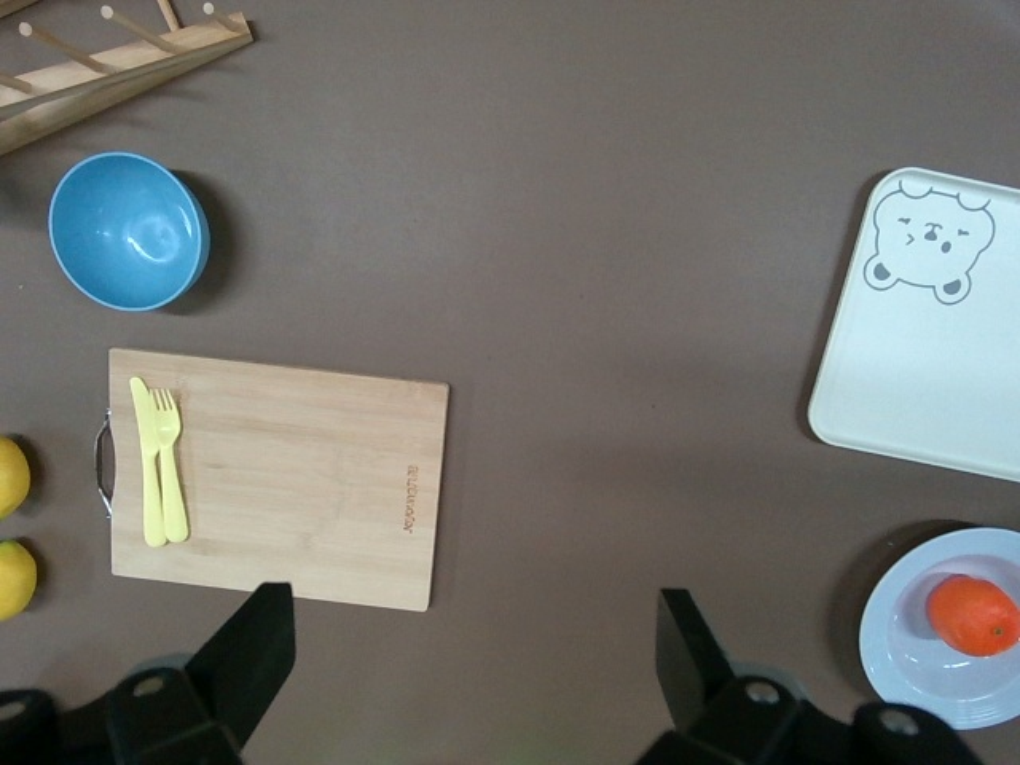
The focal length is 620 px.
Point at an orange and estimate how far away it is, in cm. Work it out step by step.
Location: (972, 614)
Edges: (972, 577), (972, 655)
Span in pixels = 655 - 577 = 78 px
Actual span: about 7.4 cm
Distance from the camera = focal length * actual span / span in pixels = 620 * 7.4 / 78 = 58.8 cm
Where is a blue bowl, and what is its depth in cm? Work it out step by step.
Location: (129, 230)
Edges: (75, 283), (177, 180)
Span in pixels = sqrt((177 - 75)^2 + (283 - 180)^2) = 145 px
Actual span: about 13.2 cm
Distance from the camera = focal length * actual span / span in pixels = 620 * 13.2 / 145 = 56.4 cm
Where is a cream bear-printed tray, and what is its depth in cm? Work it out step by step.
Location: (918, 375)
Edges: (911, 460), (966, 178)
Span in pixels = sqrt((966 - 911)^2 + (460 - 178)^2) = 287 px
Actual span: about 27.1 cm
Distance from the camera = focal length * actual span / span in pixels = 620 * 27.1 / 287 = 58.5 cm
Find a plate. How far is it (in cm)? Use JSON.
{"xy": [912, 668], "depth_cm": 64.3}
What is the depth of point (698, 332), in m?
0.599
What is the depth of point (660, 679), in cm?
14.7
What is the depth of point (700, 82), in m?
0.560
